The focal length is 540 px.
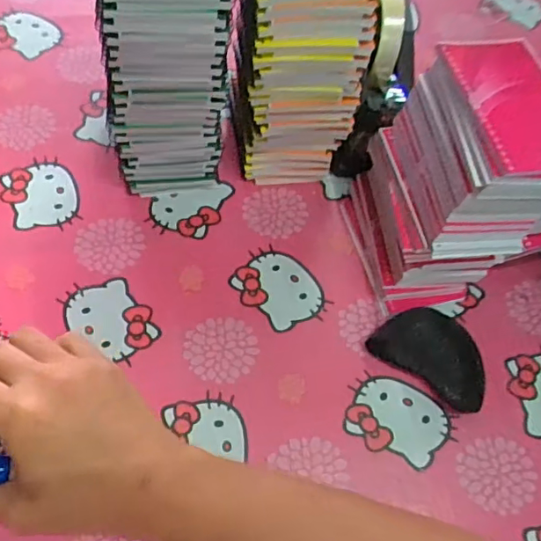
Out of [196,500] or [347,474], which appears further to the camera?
[347,474]

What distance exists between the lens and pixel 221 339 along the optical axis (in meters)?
0.494

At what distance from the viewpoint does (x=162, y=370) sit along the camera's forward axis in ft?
1.541

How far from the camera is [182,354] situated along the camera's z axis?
18.93 inches

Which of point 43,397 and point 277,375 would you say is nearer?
point 43,397

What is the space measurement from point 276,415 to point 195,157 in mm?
257

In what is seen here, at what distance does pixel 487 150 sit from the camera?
413 millimetres

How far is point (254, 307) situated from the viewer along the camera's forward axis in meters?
0.513

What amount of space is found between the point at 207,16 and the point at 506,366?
399 millimetres

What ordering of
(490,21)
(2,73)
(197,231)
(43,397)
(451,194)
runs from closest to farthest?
(43,397) < (451,194) < (197,231) < (2,73) < (490,21)

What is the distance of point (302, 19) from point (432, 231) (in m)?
0.196

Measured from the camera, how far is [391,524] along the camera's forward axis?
0.289 metres

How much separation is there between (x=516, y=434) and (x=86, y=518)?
1.307 feet

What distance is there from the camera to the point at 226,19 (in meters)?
0.404

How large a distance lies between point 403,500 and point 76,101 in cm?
52.4

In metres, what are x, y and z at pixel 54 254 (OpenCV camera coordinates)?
(-0.211, -0.015, 0.511)

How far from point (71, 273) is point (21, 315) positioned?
0.061m

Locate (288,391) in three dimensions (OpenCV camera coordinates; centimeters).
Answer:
(1.5, 10.7, 48.0)

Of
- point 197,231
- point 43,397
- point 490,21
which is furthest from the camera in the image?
point 490,21

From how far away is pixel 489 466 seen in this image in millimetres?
477

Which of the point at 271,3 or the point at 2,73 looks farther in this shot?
the point at 2,73

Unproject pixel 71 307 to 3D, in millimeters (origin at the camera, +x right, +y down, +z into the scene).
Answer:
(-185, 34, 488)

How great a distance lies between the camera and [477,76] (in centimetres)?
44.6
